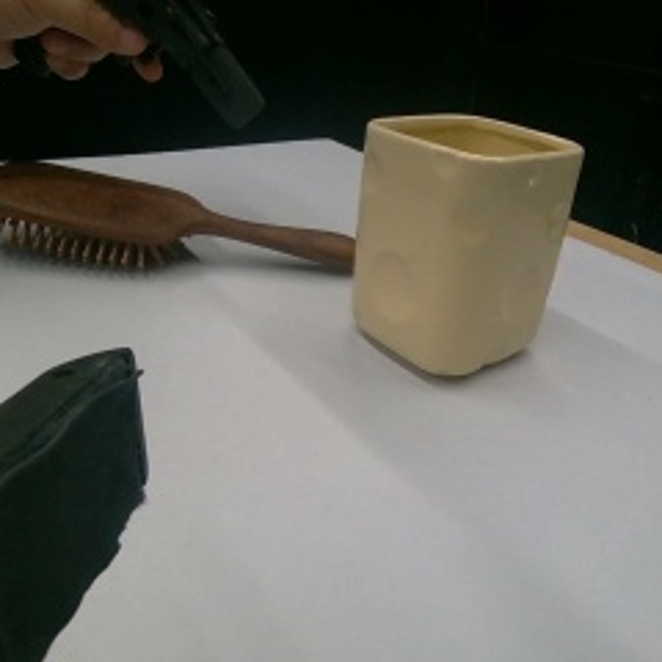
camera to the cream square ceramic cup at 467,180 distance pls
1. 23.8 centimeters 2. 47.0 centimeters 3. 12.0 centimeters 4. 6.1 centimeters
1. 23.8 centimeters
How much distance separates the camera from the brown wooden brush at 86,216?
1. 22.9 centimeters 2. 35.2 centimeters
2. 35.2 centimeters
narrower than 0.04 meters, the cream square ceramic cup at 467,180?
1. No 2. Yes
1. No
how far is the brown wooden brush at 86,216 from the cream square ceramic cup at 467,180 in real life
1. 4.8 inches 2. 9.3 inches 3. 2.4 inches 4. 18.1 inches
2. 9.3 inches
